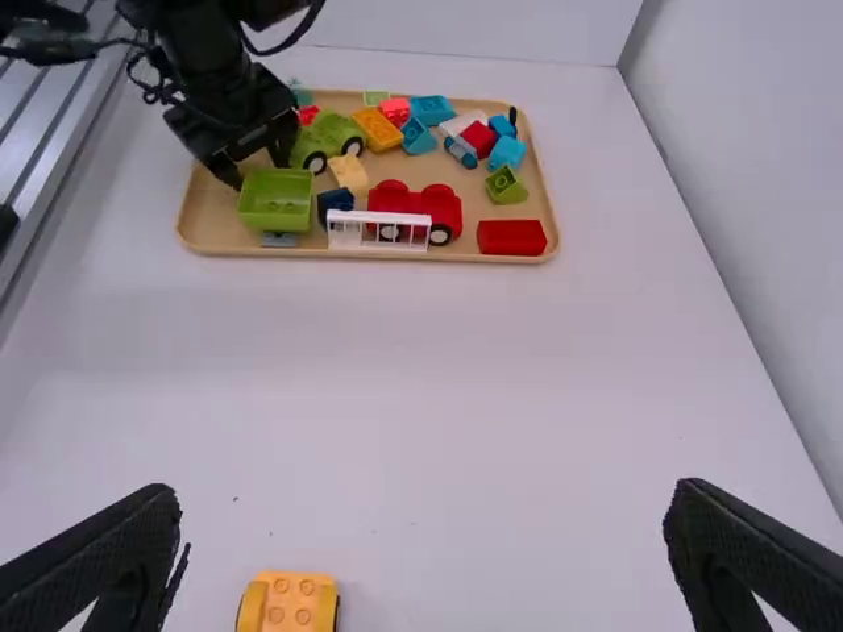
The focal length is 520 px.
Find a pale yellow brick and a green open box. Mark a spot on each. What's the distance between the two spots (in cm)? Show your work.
Pale yellow brick: at (348, 173), depth ≈ 53.8 cm
Green open box: at (274, 200), depth ≈ 49.7 cm
Difference across the image ≈ 7.6 cm
Depth difference = 53.8 - 49.7 = 4.1 cm
Straight-line distance = √(difference across the image² + depth difference²) = √(7.6² + 4.1²) = 8.6 cm
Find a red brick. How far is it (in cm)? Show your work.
Pixel: (510, 236)
Edge pixels: (477, 238), (545, 238)
Apparent size = 545 - 477 = 68 px
Actual size ≈ 6.8 cm
Depth = focal length · actual size / apparent size = 520 · 6.8 / 68 = 52.0 cm
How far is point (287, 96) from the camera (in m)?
0.46
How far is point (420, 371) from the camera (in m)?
0.44
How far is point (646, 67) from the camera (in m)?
0.74
